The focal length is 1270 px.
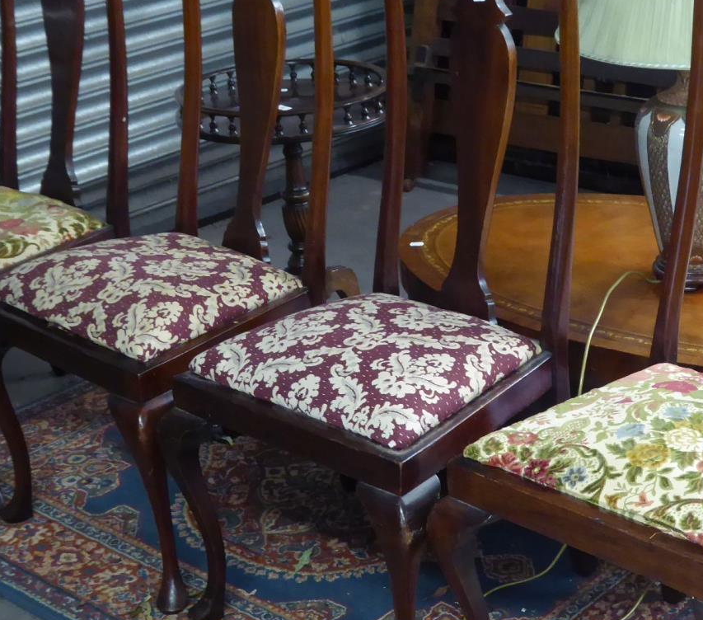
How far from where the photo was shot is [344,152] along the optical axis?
4625 millimetres

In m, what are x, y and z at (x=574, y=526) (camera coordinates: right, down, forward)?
(0.29, 0.28, 1.63)

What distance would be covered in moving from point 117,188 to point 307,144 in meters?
2.16

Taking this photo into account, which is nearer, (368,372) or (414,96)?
(368,372)

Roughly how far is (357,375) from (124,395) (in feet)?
1.48

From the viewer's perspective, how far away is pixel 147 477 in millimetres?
2097

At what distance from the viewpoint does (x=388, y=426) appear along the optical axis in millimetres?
1759

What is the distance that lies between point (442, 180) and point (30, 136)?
152 cm

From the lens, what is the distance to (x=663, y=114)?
224 cm

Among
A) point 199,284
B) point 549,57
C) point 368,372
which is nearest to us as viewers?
point 368,372

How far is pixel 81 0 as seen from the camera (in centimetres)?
254

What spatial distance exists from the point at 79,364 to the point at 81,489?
54 centimetres

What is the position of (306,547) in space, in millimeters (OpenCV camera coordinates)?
(-84, 447, 2366)

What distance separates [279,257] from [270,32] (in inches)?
63.2

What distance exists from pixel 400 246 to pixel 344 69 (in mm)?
1199

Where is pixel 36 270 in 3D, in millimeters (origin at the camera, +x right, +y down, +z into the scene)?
(-565, -71, 2297)

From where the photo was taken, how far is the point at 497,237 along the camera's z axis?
102 inches

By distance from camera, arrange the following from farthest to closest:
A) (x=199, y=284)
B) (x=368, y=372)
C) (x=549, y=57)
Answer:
(x=549, y=57) → (x=199, y=284) → (x=368, y=372)

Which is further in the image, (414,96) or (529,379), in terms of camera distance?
(414,96)

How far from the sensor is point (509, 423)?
6.32ft

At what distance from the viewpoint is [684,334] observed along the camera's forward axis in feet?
6.93

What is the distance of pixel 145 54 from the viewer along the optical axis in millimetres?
3910

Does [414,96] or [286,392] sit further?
[414,96]
